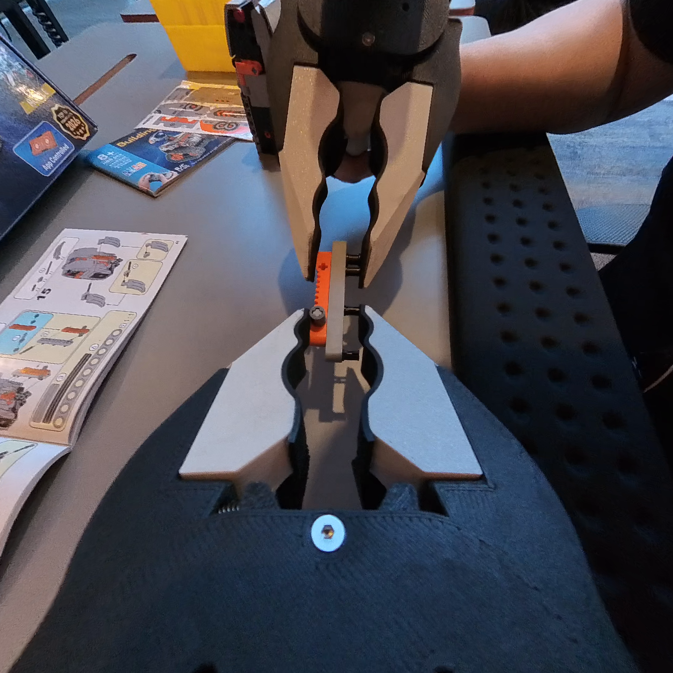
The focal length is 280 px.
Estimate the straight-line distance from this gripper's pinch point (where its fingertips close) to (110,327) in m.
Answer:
0.178

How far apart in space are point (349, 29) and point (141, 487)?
0.198 m

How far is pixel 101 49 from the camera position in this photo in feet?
1.641

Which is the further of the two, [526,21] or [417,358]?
[526,21]

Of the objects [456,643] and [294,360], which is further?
[294,360]

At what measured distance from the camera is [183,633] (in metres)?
0.040

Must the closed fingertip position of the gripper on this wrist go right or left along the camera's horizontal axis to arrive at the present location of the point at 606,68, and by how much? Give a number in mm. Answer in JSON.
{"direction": "right", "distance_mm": 226}

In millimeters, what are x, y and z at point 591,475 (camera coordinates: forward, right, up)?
(138, 124, -68)

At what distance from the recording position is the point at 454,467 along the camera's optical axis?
6.5 centimetres

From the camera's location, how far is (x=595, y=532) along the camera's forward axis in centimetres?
12.7

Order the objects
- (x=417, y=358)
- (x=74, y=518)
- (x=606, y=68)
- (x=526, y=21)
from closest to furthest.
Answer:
(x=417, y=358)
(x=74, y=518)
(x=606, y=68)
(x=526, y=21)

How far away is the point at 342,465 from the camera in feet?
0.536

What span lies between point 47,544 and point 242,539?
187 millimetres

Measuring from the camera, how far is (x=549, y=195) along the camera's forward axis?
23.5cm

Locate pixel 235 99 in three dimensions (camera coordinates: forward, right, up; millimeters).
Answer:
(381, -136, 320)

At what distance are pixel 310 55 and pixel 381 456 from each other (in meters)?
0.182

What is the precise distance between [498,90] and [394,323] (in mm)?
226

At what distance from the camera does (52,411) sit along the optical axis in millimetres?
176

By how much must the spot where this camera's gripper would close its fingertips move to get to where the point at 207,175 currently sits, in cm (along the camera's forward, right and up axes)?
(15.4, -13.9, 16.0)

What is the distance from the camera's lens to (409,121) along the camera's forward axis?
0.139 metres

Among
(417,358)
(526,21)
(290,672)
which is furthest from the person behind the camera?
(526,21)

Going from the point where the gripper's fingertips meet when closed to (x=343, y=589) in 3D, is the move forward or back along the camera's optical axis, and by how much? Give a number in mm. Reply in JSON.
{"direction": "back", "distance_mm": 109}

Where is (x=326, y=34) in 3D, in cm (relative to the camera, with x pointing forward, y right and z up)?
(13.3, -0.5, 14.3)

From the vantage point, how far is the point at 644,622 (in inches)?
4.44

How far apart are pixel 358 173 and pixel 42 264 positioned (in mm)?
285

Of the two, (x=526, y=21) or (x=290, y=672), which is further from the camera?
(x=526, y=21)

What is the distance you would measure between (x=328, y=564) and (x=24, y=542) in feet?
0.689
